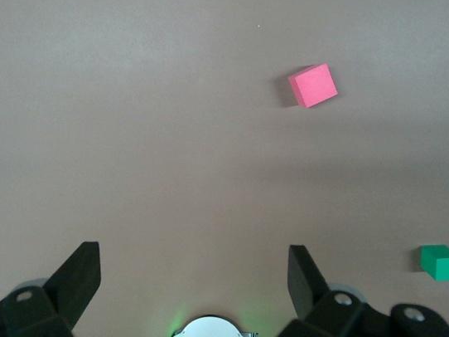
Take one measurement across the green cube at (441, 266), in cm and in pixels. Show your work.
Actual size ≈ 6.9 cm
Edge pixels: (441, 245), (441, 280)
Size in the image = 280 − 245 = 35 px
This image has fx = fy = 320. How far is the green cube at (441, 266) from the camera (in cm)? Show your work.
Distance from the camera = focal length × actual size ÷ size in the image = 320 × 6.9 ÷ 35 = 63.1 cm
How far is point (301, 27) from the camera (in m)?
0.60
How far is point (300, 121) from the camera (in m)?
0.63
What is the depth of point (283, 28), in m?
0.60
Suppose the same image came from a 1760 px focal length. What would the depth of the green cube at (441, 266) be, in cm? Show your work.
Distance from the camera = focal length × actual size ÷ size in the image = 1760 × 6.9 ÷ 35 = 347.0 cm
